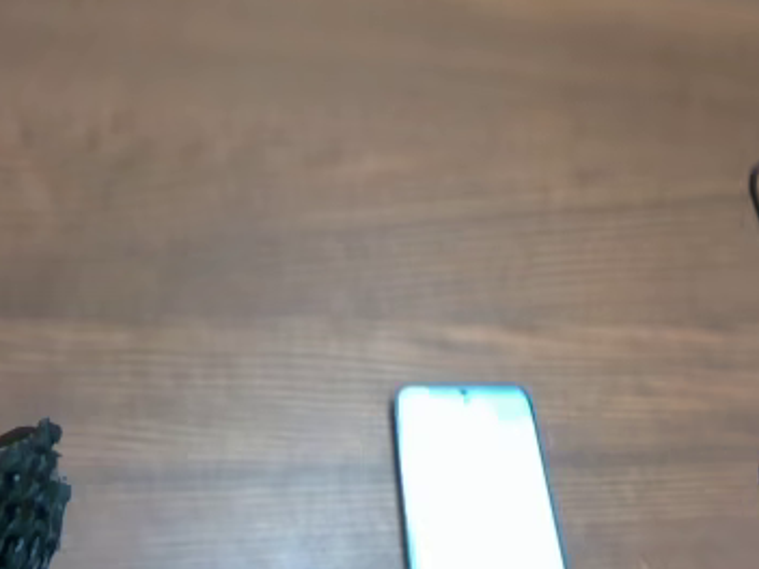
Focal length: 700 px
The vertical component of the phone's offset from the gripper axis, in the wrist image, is 209 millimeters down.
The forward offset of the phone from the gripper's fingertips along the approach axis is 157 millimeters.
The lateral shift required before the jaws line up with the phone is 41 millimeters right.
